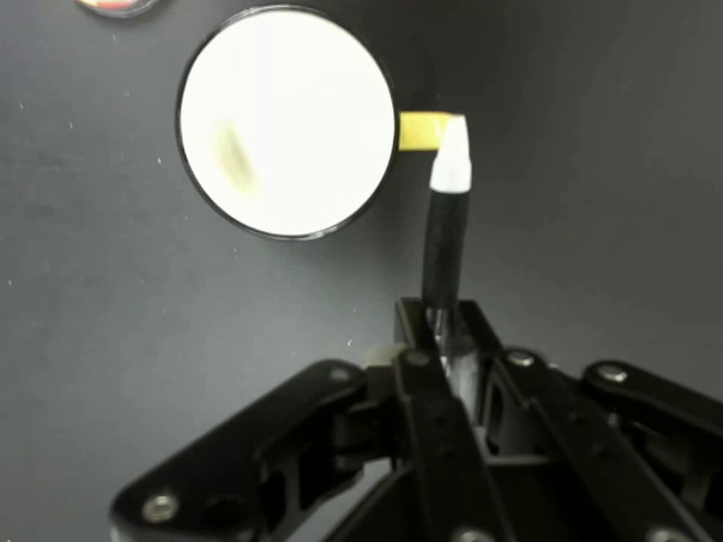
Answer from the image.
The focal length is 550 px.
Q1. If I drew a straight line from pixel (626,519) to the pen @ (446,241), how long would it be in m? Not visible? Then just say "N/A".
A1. 0.091 m

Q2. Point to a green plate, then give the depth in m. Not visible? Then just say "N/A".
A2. N/A

